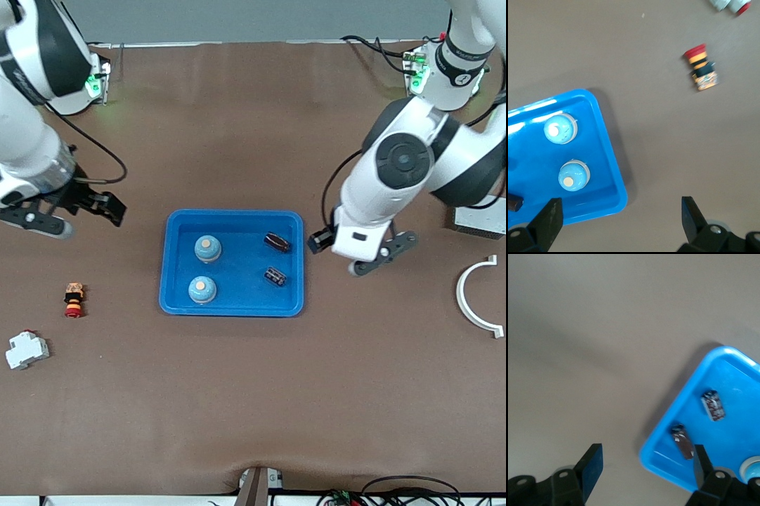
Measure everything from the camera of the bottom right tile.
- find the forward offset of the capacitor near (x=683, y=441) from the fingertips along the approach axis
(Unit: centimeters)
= 19.2
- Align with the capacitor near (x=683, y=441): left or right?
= right
